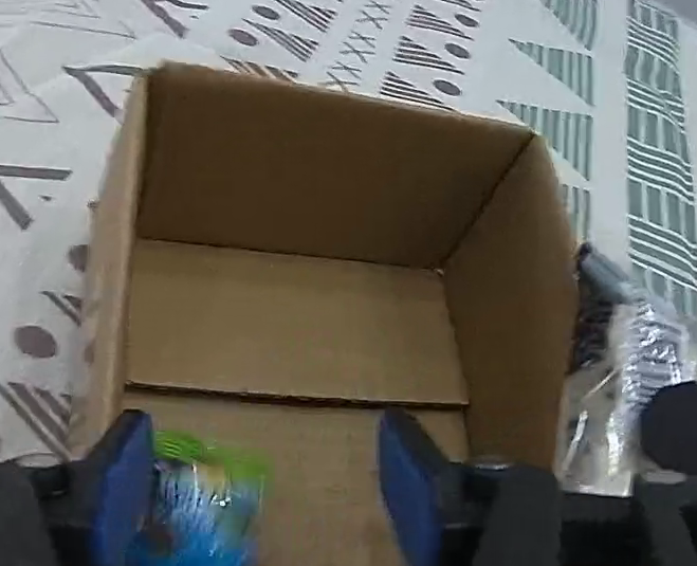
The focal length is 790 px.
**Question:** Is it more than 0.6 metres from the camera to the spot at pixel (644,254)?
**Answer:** No.

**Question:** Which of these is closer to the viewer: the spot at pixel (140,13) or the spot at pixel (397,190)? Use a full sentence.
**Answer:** Of the spot at pixel (140,13) and the spot at pixel (397,190), the lower depth value goes to the spot at pixel (397,190).

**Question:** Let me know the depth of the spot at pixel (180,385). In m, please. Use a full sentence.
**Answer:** Along the camera's viewing axis, the spot at pixel (180,385) is 0.275 metres out.

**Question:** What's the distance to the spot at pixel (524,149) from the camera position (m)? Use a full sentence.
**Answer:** The distance from the camera to the spot at pixel (524,149) comes out to 0.287 metres.

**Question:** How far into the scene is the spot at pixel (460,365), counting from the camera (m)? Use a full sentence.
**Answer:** From where the picture was taken, the spot at pixel (460,365) is about 0.320 metres away.

